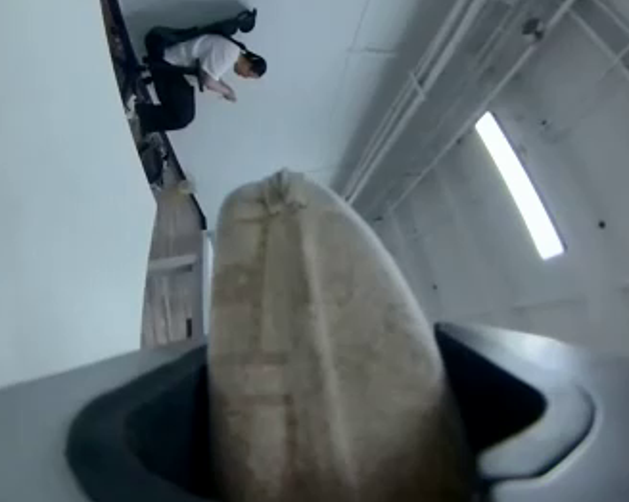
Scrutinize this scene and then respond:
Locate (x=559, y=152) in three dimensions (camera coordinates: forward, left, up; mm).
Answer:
(1880, -2076, 746)

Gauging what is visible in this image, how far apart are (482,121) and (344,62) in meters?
1.409

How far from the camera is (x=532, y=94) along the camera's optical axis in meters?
1.921

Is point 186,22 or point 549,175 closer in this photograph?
point 186,22

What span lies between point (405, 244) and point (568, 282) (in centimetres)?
278.8

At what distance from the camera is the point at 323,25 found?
1911 mm

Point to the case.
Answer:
[315, 320]

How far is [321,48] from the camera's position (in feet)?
7.026

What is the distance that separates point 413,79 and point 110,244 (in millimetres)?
2777

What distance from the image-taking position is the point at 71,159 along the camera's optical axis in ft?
0.730

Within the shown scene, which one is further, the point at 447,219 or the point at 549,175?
the point at 447,219

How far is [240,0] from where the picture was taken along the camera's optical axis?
1562 mm

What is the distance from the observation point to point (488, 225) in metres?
2.989

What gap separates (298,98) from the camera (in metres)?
2.695

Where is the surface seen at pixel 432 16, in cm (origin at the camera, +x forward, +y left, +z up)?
(193.9, -107.6, 208.7)

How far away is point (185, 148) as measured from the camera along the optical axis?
298.3 centimetres

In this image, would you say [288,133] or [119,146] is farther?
[288,133]

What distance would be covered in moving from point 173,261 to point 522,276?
3143 mm
